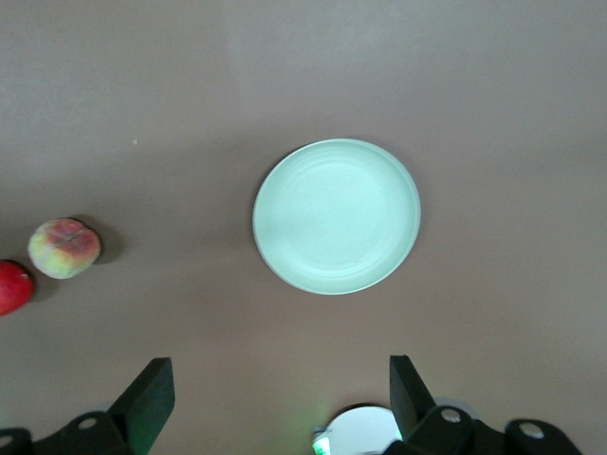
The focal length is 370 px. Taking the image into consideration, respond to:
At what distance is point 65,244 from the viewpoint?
46.5 centimetres

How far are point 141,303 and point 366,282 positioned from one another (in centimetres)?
34.7

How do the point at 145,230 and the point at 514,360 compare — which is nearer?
the point at 145,230

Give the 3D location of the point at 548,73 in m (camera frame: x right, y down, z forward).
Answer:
(0.307, -0.197, 0.460)

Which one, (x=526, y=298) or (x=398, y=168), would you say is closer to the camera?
(x=398, y=168)

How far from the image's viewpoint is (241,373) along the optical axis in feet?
2.044

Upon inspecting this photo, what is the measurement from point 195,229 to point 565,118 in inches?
20.64

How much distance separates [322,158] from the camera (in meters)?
0.484

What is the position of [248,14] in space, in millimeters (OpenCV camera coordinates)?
(-67, -252, 427)

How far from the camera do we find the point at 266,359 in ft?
2.015

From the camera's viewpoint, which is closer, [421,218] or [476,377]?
[421,218]

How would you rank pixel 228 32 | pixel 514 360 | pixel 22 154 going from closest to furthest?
pixel 228 32, pixel 22 154, pixel 514 360

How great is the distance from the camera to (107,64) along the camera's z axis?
0.443 m

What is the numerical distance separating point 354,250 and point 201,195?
0.229 meters

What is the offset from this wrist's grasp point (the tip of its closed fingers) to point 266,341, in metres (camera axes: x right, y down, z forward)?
(-0.053, 0.125, 0.436)

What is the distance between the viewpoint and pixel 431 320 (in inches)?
23.42

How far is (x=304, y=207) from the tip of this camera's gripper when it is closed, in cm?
35.5

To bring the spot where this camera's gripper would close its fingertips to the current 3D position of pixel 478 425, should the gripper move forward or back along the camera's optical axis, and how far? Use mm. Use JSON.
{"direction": "back", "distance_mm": 61}

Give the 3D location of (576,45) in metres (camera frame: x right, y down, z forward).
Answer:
(0.334, -0.226, 0.449)

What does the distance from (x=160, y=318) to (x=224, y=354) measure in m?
0.119

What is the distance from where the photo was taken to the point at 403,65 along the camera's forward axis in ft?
1.484

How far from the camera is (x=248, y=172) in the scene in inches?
19.53

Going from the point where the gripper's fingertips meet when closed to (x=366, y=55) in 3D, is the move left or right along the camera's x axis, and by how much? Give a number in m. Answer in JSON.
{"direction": "right", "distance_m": 0.085}

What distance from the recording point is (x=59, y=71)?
0.444m

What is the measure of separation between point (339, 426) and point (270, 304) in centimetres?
26.4

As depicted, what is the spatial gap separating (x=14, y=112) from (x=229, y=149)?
0.892 ft

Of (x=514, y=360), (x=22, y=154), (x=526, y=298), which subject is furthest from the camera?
(x=514, y=360)
